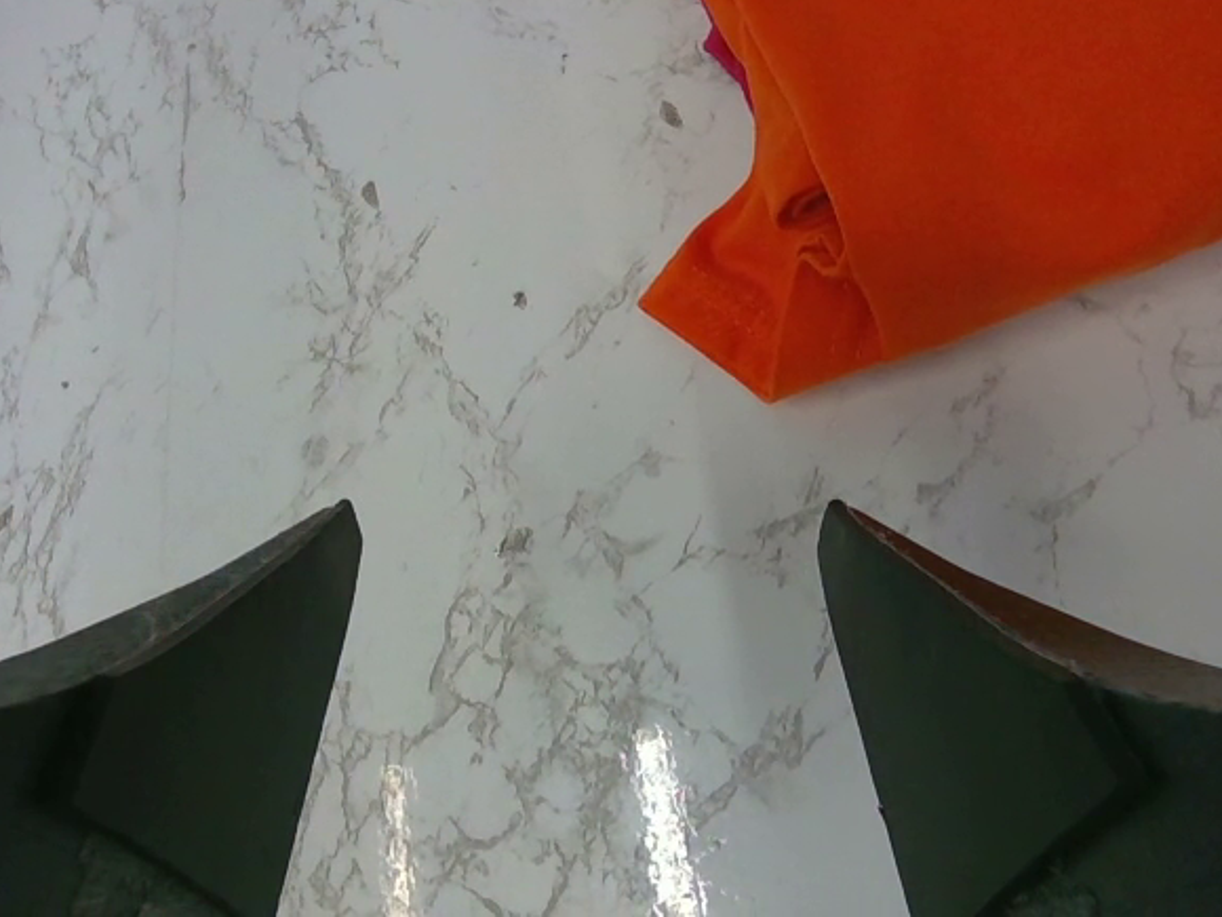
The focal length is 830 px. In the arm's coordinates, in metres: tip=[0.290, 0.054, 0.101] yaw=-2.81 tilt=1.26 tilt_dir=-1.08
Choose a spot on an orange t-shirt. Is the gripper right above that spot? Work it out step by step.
Orange t-shirt: pixel (980, 114)
Spot straight below the gripper: (731, 591)
Error right in the image: about 0.078 m
Error up in the image: about 0.086 m
Image right, in the arm's axes = (cos(yaw), sin(yaw)) = (cos(-2.81), sin(-2.81)) = (-0.946, -0.326)
Image up, in the arm's axes = (-sin(yaw), cos(yaw)) = (0.326, -0.946)
Move = error right * image right + error up * image up = 0.078 * (-0.946, -0.326) + 0.086 * (0.326, -0.946) = (-0.046, -0.107) m
New position = tip + move = (0.290, 0.054) + (-0.046, -0.107) = (0.244, -0.053) m
Distance to move = sqrt((-0.046)^2 + (-0.107)^2) = 0.116 m
Lined up (within 0.02 m)? 0.116 >= 0.02, so no
